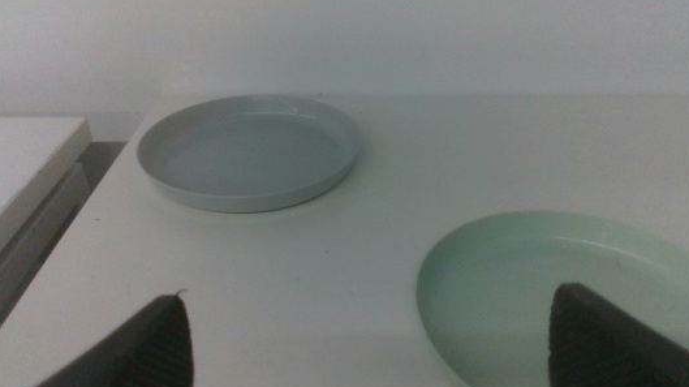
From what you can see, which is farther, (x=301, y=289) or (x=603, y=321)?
(x=301, y=289)

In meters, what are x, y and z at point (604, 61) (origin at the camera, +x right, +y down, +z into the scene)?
(0.269, -0.136, 0.604)

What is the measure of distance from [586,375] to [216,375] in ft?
0.81

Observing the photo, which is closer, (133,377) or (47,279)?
(133,377)

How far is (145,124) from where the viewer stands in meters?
0.59

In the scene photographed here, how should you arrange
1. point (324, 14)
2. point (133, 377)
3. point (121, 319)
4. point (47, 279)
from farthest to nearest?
point (324, 14)
point (47, 279)
point (121, 319)
point (133, 377)

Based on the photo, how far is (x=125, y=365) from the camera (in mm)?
90

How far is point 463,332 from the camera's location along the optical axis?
33.6 centimetres

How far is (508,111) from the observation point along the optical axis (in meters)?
0.59

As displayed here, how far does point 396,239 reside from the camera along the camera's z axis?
413 millimetres

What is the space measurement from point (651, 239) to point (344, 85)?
0.34 metres

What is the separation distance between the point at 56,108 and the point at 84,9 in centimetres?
12.1

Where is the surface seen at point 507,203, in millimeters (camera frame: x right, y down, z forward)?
(124, 8, 448)

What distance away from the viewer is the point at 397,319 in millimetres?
345

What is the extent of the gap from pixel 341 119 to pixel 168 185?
0.596 ft

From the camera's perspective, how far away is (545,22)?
1.917 feet

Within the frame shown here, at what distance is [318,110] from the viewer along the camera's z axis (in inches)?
22.81

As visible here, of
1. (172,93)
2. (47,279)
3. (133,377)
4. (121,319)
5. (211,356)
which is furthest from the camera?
(172,93)

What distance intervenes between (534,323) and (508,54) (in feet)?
1.14

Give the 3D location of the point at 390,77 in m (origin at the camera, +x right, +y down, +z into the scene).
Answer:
(0.048, -0.123, 0.621)

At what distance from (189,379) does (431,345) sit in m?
0.23

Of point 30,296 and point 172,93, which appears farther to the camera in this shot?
point 172,93

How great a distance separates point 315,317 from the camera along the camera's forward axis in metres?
0.35
